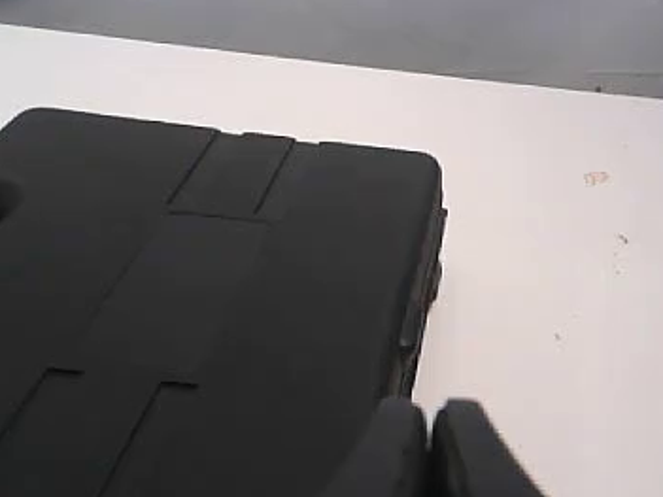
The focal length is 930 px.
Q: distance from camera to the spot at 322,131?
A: 60.4 cm.
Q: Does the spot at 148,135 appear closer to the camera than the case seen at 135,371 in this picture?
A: No.
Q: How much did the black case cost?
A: The photo doesn't show what the case cost, so I can't tell.
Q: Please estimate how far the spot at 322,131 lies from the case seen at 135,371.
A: 32.4 cm.
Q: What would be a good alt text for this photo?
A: A black plastic case lies on a marked white surface, with dark gripper fingers at the bottom edge.
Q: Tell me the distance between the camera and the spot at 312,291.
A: 34.2 cm.
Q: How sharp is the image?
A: Somewhat soft and grainy
